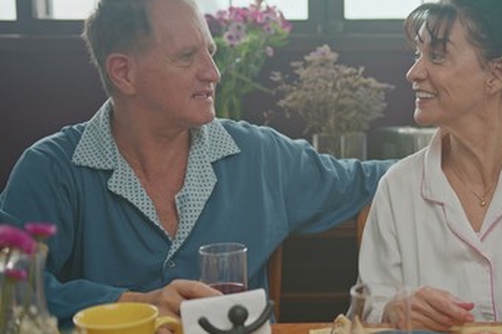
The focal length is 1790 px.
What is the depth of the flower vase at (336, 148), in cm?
326.5
